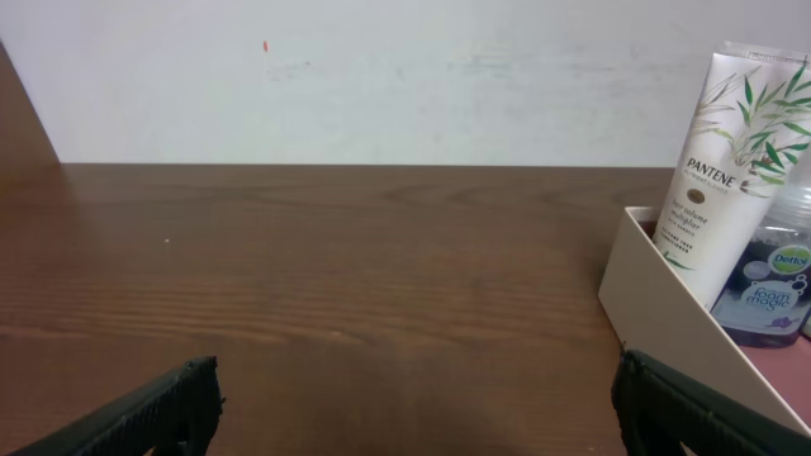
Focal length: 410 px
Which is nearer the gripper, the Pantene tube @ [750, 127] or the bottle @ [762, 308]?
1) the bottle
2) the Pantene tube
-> 2
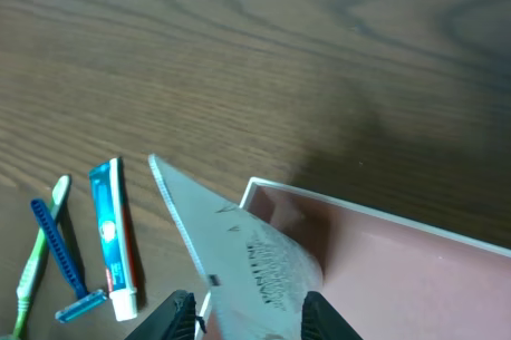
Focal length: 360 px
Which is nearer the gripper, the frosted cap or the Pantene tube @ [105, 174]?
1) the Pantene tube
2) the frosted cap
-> 2
